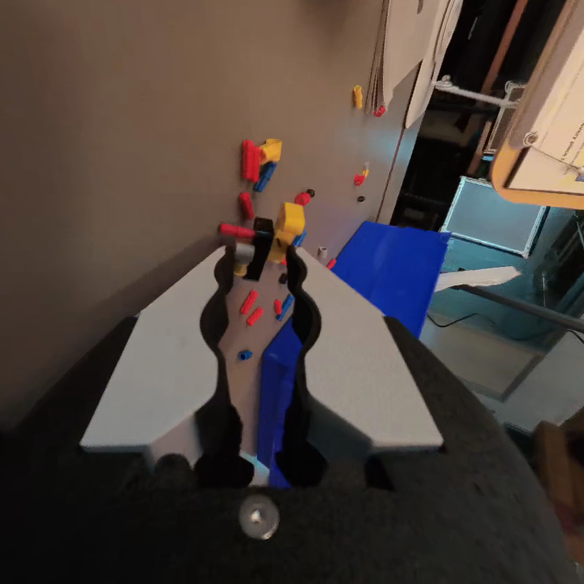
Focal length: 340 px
Q: distance between point (128,282) and the table seen at (38,80)? 60 mm
Which one is closer up, the table seen at (38,80) or point (518,195)? the table seen at (38,80)
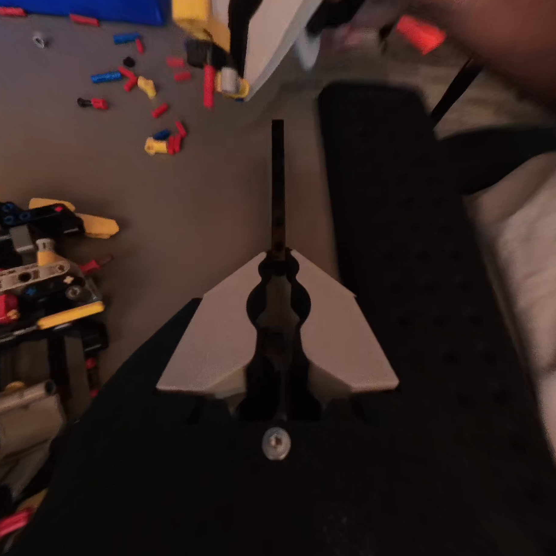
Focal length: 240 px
Q: distance between point (555,229) and the black perforated strip seen at (400,234)? 84 mm
Which one is closer up, point (438,511) or the long black beam seen at (277,184)? point (438,511)
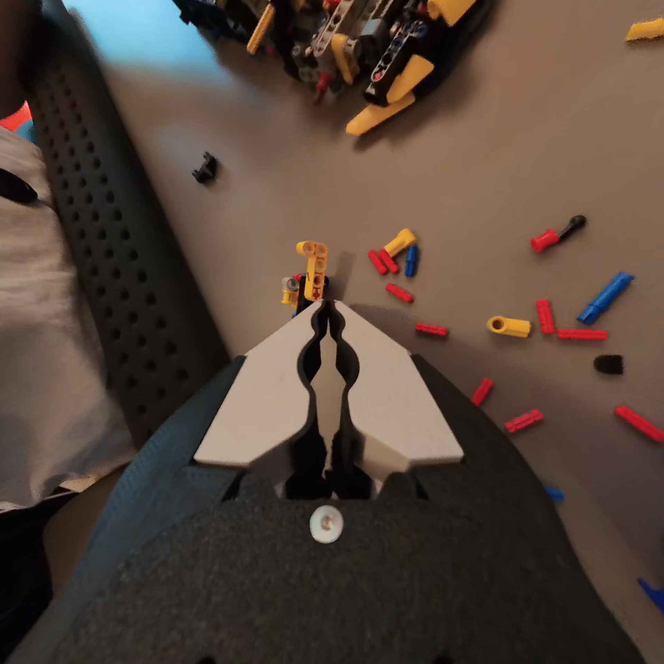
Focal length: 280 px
Q: distance between the grey table seen at (467,180) and point (622,465)? 142 mm
Which one is closer up, the dark perforated panel seen at (108,251) or the grey table seen at (467,180)? the grey table
